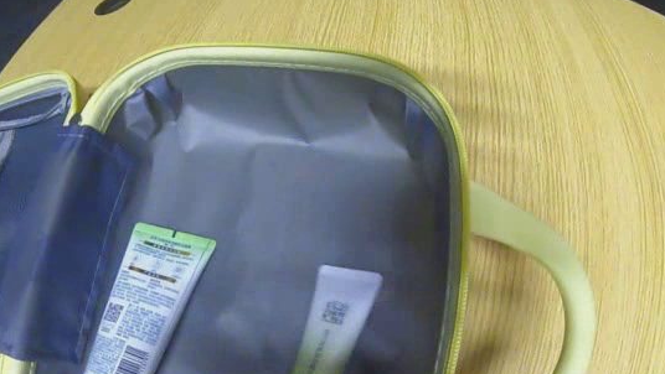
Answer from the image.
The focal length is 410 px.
Question: From the camera, how far is the spot at (459, 302)?
Answer: ~143 mm

Question: I'd like to know which is nearer the camera: the spot at (21, 3) or the spot at (581, 326).
Answer: The spot at (581, 326)

Question: Estimate the distance from the camera to the spot at (73, 63).
Answer: ~346 mm

Question: Give the depth of the spot at (529, 311) relative to the camera.
Answer: ~218 mm

